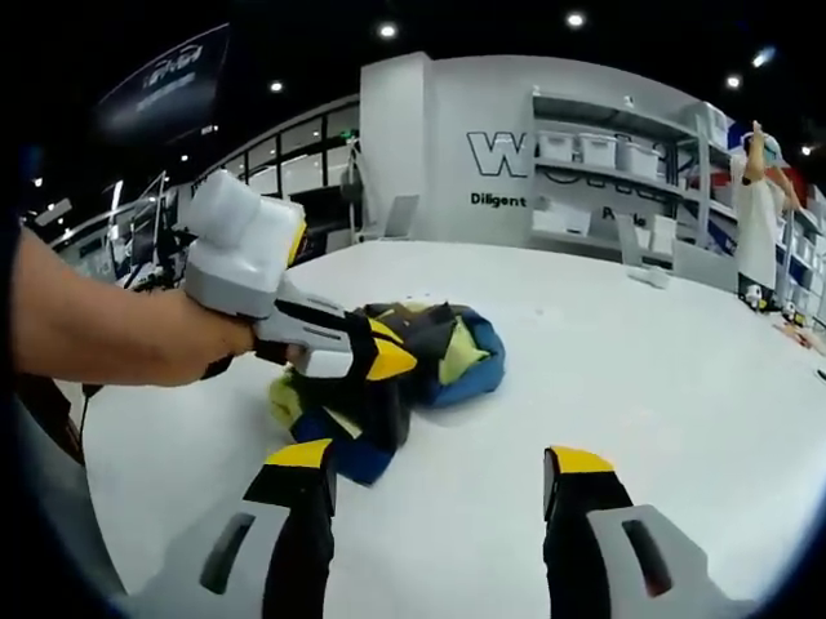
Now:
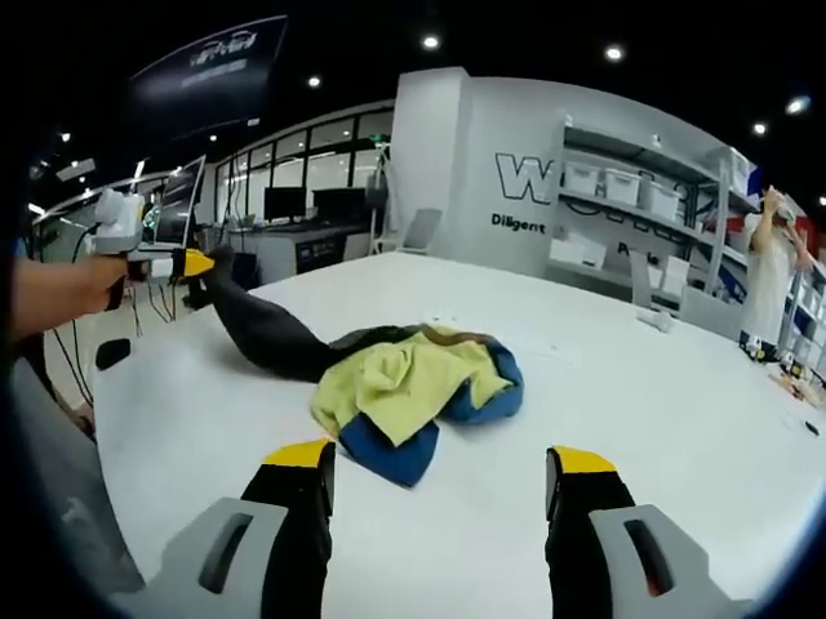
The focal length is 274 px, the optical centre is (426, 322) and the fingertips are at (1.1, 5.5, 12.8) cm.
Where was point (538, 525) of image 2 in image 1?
[534, 516]
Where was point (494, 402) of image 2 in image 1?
[469, 376]
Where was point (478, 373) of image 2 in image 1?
[451, 346]
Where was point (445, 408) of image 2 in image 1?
[416, 388]
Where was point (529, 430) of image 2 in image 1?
[515, 403]
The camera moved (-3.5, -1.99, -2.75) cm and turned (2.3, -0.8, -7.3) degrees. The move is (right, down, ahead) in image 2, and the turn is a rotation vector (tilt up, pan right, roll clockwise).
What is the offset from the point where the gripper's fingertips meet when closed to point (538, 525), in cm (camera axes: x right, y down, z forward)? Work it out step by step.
Same point in image 1: (534, 516)
Lens distortion: too large to triangulate
Estimated depth ≈ 16.3 cm
Right of the camera ≈ 9.1 cm
Down from the camera ≈ 16.5 cm
From the fingertips = (right, down, depth) - fingertips = (9.1, 16.5, 16.3) - (1.1, 5.5, 12.8) = (8.0, 11.0, 3.5) cm
Between the fingers? no
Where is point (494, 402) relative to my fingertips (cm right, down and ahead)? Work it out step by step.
Same point in image 1: (469, 376)
Lens distortion: too large to triangulate
Estimated depth ≈ 27.1 cm
Right of the camera ≈ 7.1 cm
Down from the camera ≈ 8.4 cm
From the fingertips = (right, down, depth) - fingertips = (7.1, 8.4, 27.1) - (1.1, 5.5, 12.8) = (6.0, 2.9, 14.3) cm
Between the fingers? no
